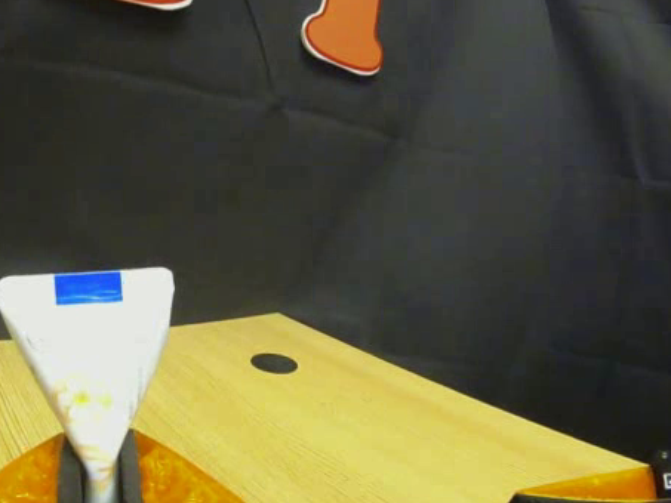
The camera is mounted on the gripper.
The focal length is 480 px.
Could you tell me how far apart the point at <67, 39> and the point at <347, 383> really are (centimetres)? It comes to 49.4 centimetres.
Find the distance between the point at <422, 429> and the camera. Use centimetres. The depth is 45.5 centimetres.
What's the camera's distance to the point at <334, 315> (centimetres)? Close to 76.6 centimetres.
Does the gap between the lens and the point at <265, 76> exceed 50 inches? No
